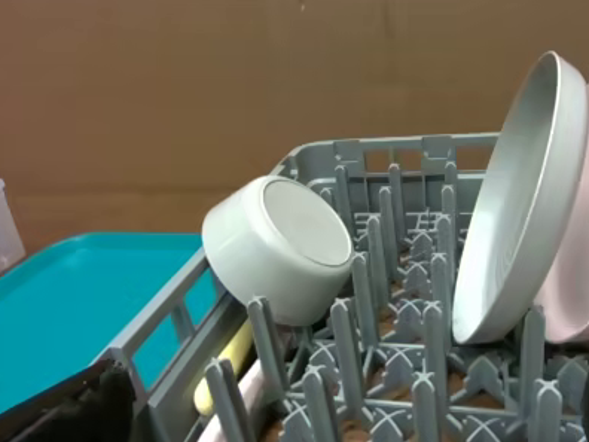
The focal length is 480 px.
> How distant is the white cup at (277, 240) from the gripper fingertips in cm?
22.6 cm
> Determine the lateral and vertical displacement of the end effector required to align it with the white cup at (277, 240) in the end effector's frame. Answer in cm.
left 5.3 cm, down 7.8 cm
